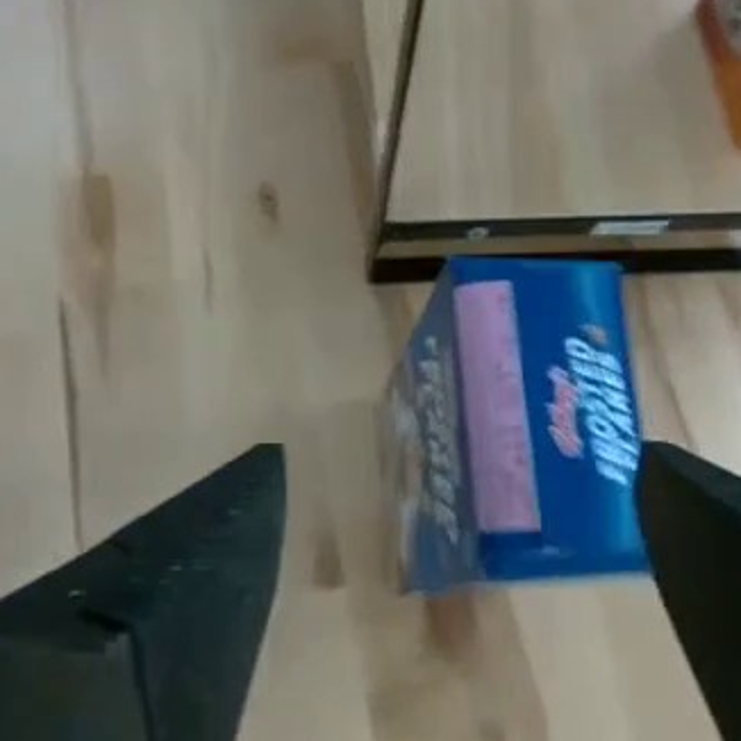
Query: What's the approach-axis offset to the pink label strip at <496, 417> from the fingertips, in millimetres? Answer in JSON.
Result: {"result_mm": 47}
